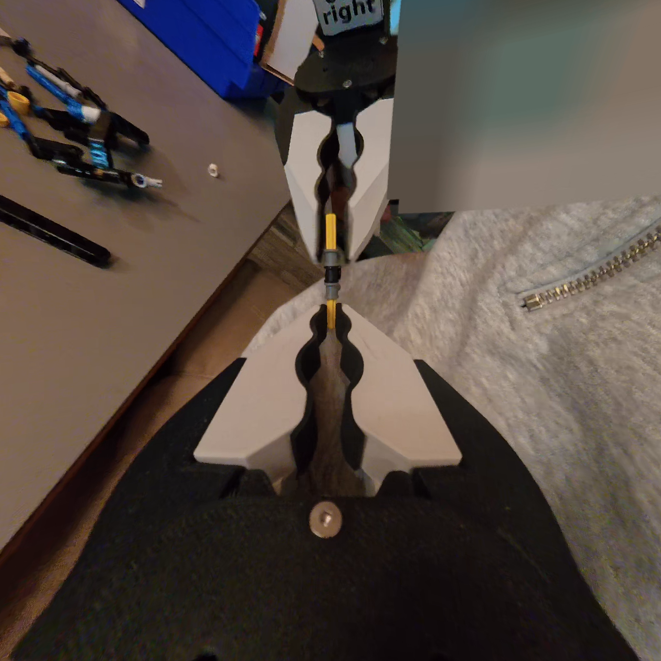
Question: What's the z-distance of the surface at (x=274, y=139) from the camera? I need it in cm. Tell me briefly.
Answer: In camera coordinates, the surface at (x=274, y=139) has a depth of 41.0 centimetres.

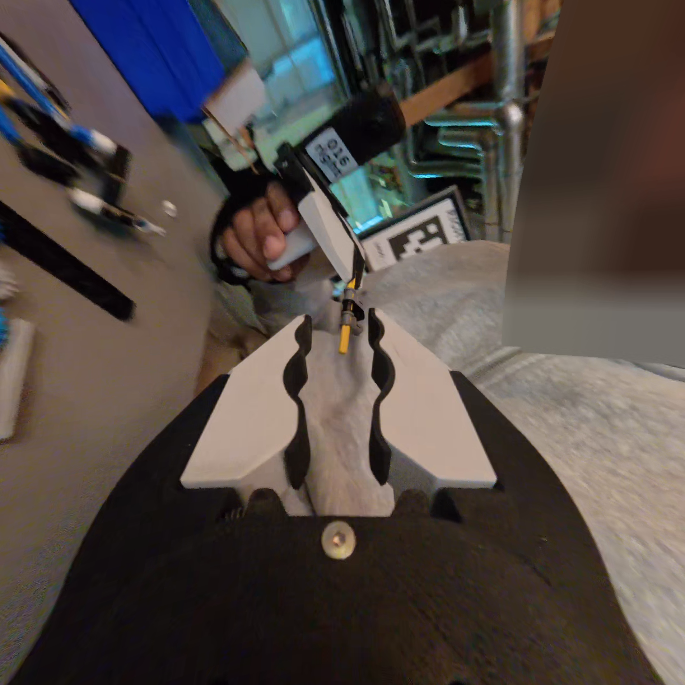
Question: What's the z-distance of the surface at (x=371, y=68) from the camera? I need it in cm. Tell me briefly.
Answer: In camera coordinates, the surface at (x=371, y=68) has a depth of 402.3 centimetres.

